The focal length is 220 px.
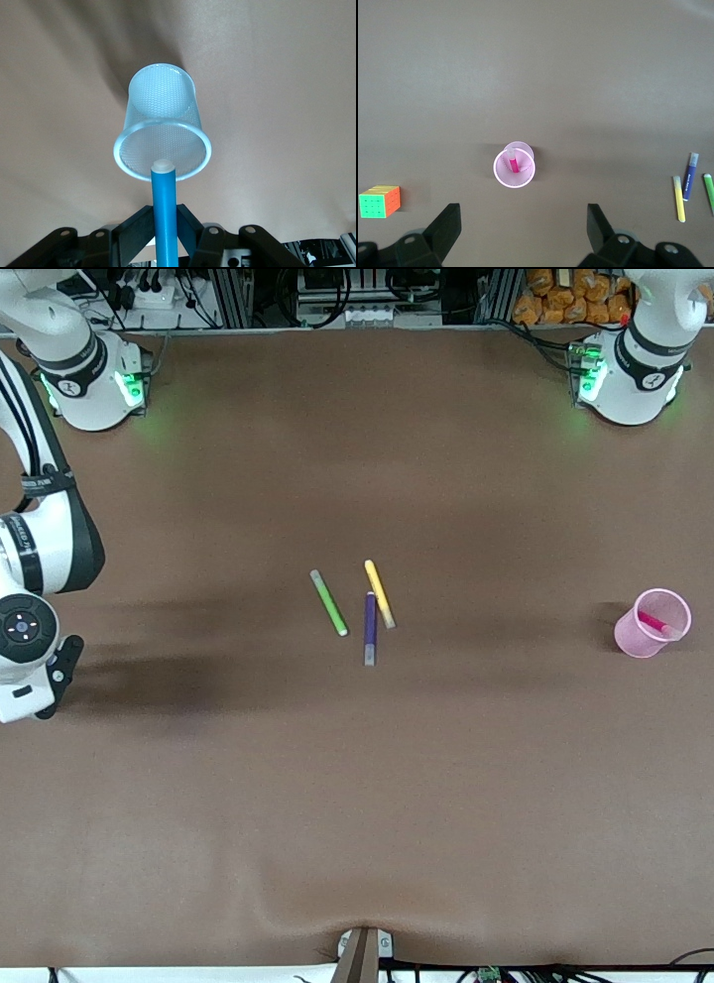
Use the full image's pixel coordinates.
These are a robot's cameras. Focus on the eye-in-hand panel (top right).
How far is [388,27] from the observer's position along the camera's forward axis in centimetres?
51.5

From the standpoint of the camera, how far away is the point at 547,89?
1.762ft

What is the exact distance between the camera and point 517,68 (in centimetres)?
53.0

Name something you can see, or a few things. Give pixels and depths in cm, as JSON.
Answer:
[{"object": "dark purple pen", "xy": [690, 177], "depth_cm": 55.7}, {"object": "yellow pen", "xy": [679, 198], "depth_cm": 56.6}]

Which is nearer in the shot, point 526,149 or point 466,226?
point 526,149

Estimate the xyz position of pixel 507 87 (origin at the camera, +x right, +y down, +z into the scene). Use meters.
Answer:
(-0.074, -0.120, 0.536)

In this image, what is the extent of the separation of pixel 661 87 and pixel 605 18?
0.22m

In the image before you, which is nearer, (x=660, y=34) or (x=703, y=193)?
(x=660, y=34)

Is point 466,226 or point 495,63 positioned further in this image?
point 466,226

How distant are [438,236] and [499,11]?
0.53 m

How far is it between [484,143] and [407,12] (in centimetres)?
36.4

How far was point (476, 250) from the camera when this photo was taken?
598mm

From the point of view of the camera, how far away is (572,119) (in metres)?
0.55

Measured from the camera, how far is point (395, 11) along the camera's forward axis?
0.51 metres

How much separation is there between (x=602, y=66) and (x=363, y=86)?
0.60 metres

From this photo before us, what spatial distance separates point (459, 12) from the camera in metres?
0.51

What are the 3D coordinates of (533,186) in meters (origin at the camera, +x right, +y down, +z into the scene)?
(-0.010, 0.135, 0.573)

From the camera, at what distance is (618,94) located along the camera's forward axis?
540mm
